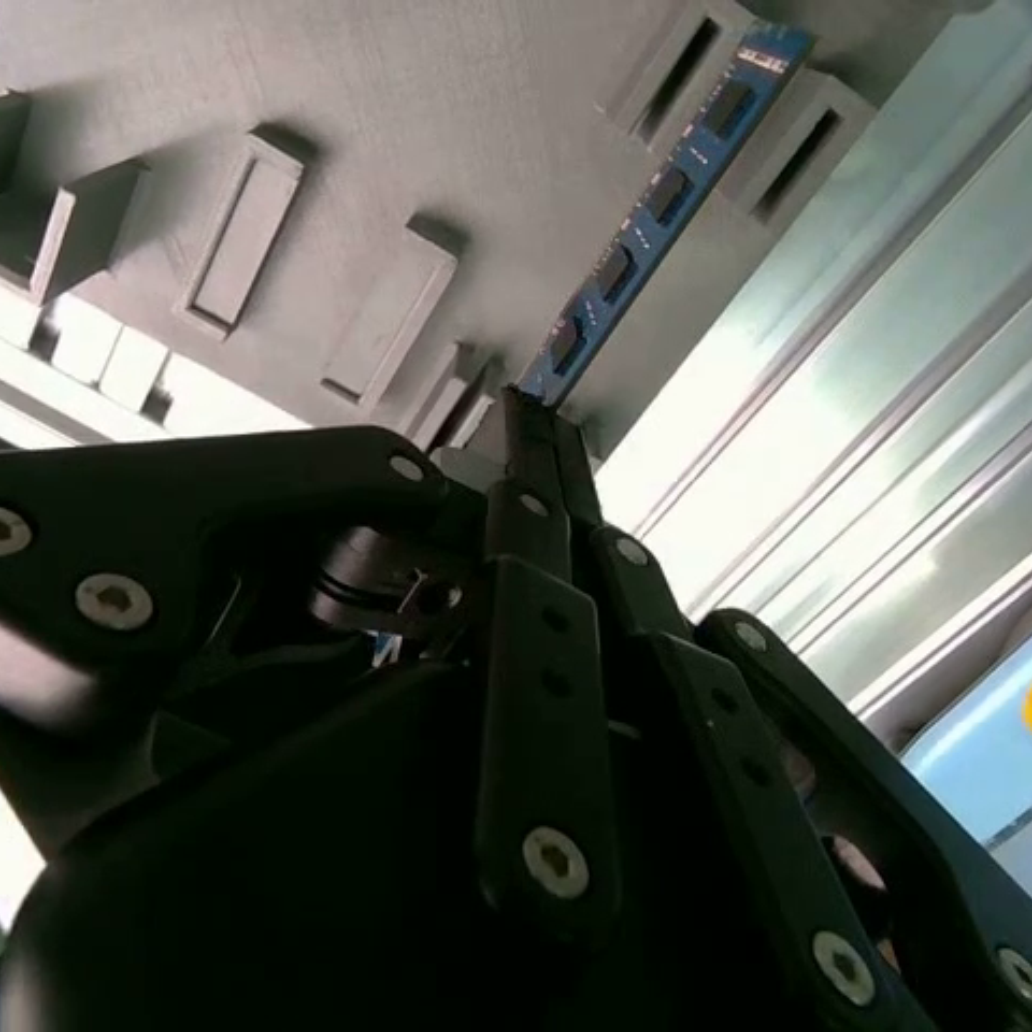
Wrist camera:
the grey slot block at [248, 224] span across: 16 millimetres
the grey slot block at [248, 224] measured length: 56 millimetres
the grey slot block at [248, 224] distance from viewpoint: 233 millimetres
